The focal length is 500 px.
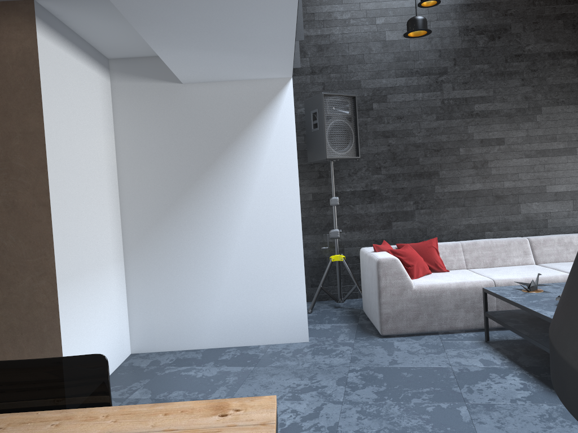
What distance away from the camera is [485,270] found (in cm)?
473

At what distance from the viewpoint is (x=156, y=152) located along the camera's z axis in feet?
13.8

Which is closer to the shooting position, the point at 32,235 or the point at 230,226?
the point at 32,235

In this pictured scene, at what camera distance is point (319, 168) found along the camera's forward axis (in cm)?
583

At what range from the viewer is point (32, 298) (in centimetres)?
298

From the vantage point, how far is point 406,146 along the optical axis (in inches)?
230

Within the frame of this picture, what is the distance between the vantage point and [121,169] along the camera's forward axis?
13.8 ft

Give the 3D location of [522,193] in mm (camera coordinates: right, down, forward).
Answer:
(2736, -256, 5868)

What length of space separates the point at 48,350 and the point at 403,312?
8.83 feet

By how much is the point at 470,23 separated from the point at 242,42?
12.2 ft

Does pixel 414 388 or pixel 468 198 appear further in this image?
pixel 468 198

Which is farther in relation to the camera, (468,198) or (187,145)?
(468,198)

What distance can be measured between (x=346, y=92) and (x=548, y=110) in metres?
2.37

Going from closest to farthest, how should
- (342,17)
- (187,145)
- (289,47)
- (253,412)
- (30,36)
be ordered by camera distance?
(253,412)
(30,36)
(289,47)
(187,145)
(342,17)

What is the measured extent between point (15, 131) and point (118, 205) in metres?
1.32

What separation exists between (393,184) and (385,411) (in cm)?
342

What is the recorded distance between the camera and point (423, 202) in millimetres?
5858

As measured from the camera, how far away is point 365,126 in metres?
5.82

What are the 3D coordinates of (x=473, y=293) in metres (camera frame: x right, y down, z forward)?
(1.55, 0.66, 4.21)

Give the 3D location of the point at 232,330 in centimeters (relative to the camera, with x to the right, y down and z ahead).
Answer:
(-48, 98, 426)

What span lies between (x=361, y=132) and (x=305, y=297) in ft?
7.86

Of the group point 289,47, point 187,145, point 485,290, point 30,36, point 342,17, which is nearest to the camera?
point 30,36

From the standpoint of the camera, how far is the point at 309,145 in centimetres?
545
